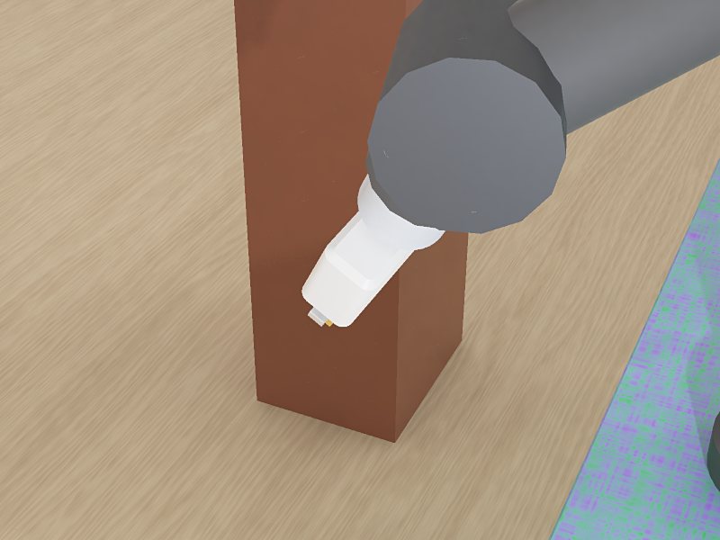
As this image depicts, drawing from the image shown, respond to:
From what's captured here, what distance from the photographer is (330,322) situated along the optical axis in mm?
823

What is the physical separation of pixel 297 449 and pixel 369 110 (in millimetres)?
604

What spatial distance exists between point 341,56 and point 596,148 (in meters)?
1.34

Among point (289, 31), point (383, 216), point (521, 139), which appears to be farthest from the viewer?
point (289, 31)

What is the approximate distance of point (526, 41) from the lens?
57.5 centimetres

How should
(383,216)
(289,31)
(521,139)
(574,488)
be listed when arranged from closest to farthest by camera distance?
1. (521,139)
2. (383,216)
3. (574,488)
4. (289,31)

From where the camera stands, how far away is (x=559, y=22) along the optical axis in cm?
58.0

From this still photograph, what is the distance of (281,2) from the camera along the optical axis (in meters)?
1.63

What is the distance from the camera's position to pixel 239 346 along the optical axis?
218.8 cm

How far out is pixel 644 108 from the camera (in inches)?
118.69

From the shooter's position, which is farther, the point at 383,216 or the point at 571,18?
the point at 383,216

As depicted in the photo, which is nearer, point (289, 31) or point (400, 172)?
point (400, 172)

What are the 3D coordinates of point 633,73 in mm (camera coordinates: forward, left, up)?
(590, -134, 96)

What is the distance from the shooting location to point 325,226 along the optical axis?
1795 millimetres

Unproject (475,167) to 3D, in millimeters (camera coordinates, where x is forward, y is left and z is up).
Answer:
(571, -55, 48)

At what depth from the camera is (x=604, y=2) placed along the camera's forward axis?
0.58 metres

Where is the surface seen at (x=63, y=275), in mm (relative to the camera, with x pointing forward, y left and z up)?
(2379, 586, -12)

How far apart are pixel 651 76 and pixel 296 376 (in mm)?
1434

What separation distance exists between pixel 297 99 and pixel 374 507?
2.076 ft

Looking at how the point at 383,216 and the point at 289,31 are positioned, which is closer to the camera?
the point at 383,216

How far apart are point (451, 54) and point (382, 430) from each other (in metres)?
1.46

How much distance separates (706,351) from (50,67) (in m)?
2.57

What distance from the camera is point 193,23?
11.390 feet
